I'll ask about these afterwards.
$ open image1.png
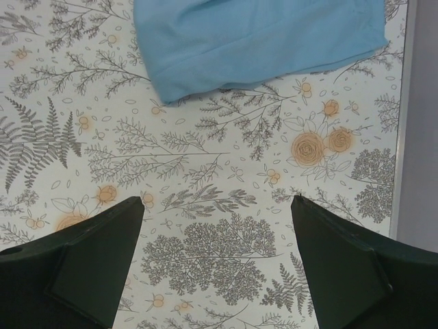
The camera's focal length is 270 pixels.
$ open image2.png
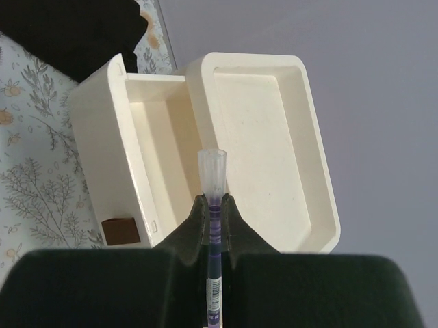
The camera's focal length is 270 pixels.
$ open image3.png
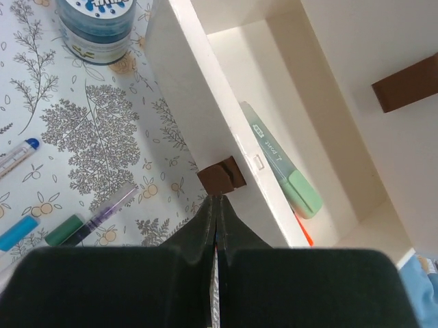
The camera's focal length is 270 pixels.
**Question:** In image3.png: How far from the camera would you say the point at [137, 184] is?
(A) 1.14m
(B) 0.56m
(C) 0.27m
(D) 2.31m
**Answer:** C

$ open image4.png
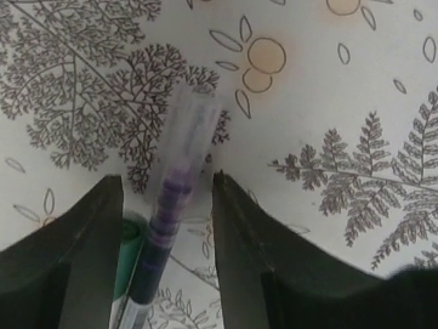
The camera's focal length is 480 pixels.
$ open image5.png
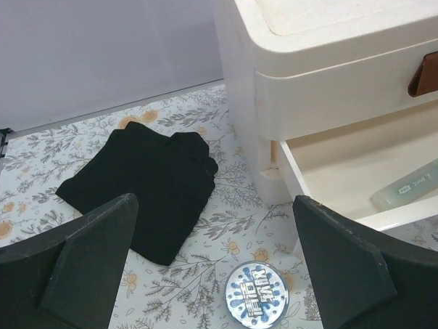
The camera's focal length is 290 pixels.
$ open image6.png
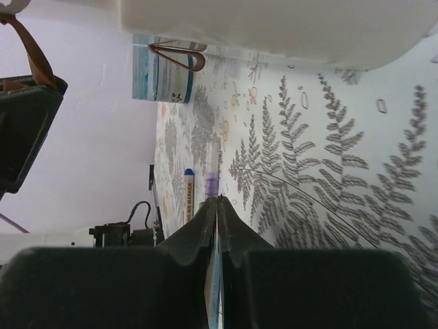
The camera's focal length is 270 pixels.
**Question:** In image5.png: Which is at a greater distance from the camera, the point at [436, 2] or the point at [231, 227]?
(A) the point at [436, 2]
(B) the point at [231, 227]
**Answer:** B

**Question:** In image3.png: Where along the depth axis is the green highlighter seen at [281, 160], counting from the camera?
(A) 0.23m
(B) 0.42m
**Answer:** A

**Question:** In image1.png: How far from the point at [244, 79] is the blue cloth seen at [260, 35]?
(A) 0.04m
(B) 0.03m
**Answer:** A

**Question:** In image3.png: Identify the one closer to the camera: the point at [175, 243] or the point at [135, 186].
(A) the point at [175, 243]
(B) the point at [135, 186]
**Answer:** A

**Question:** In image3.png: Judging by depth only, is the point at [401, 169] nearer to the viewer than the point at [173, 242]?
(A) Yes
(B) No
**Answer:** B

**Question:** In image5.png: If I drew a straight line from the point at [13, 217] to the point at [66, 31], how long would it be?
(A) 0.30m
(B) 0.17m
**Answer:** A

